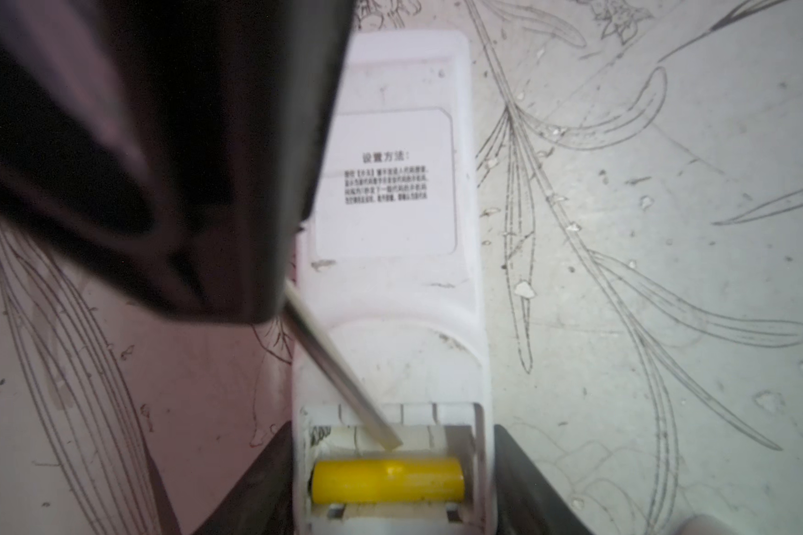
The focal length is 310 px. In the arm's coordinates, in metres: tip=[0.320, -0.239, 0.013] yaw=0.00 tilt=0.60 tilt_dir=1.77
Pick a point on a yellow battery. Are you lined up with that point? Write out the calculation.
Yellow battery: pixel (386, 478)
Going straight down, the gripper lands at: (390, 445)
Error right in the image ≈ 0.000 m
Error up in the image ≈ -0.004 m
Image right, in the arm's axes = (cos(yaw), sin(yaw)) = (cos(0.00), sin(0.00)) = (1.000, 0.000)
Image up, in the arm's axes = (-sin(yaw), cos(yaw)) = (0.000, 1.000)
Move = error right × image right + error up × image up = 0.000 × (1.000, 0.000) + (-0.004) × (0.000, 1.000) = (0.000, -0.004) m
Goal = tip + move = (0.320, -0.239) + (0.000, -0.004) = (0.320, -0.243) m
Distance to move = √(0.000² + (-0.004)²) = 0.004 m
Lined up (within 0.02 m)? 0.004 < 0.02, so yes
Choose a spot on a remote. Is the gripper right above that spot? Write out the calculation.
Remote: pixel (399, 190)
Going straight down, the gripper lands at: (390, 445)
Error right in the image ≈ 0.005 m
Error up in the image ≈ 0.071 m
Image right, in the arm's axes = (cos(yaw), sin(yaw)) = (cos(0.00), sin(0.00)) = (1.000, 0.000)
Image up, in the arm's axes = (-sin(yaw), cos(yaw)) = (0.000, 1.000)
Move = error right × image right + error up × image up = 0.005 × (1.000, 0.000) + 0.071 × (0.000, 1.000) = (0.005, 0.071) m
Goal = tip + move = (0.320, -0.239) + (0.005, 0.071) = (0.325, -0.168) m
Distance to move = √(0.005² + 0.071²) = 0.071 m
Lined up (within 0.02 m)? 0.071 ≥ 0.02, so no
